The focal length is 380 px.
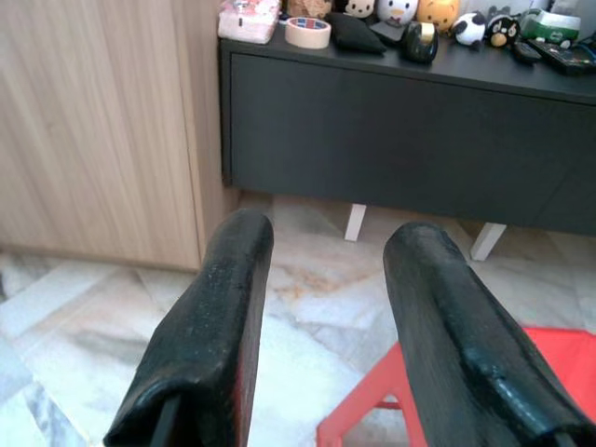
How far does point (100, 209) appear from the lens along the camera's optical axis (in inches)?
31.49

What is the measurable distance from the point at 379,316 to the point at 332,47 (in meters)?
0.653

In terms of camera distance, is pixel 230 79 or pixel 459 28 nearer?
pixel 230 79

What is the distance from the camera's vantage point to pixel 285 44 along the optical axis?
29.44 inches

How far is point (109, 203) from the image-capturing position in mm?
786

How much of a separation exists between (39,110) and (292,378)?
71.5cm

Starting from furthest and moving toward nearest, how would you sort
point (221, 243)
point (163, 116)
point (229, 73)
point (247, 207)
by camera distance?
point (247, 207) → point (229, 73) → point (163, 116) → point (221, 243)

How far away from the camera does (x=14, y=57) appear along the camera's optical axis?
1.936 ft

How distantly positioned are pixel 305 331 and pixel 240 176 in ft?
1.341

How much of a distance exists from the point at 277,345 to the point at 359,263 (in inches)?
14.42

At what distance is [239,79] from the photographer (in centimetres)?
76.3

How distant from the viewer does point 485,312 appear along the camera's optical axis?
0.214 feet

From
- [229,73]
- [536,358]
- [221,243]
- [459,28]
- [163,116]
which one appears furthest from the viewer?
[459,28]

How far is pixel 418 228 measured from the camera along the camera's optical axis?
0.099 m

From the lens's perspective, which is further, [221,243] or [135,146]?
[135,146]

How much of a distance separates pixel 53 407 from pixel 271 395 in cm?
42.4

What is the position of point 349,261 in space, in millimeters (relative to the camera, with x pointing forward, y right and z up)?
(1111, 139, -114)

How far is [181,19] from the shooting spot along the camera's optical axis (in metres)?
0.541

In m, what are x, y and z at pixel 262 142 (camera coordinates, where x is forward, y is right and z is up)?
(0.856, -0.092, 0.183)

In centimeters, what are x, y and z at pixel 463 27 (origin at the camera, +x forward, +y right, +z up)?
(89.8, 38.7, 47.0)

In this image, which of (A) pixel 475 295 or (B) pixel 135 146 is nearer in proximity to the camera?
(A) pixel 475 295

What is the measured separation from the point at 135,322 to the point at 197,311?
3.007ft

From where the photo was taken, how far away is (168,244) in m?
0.855
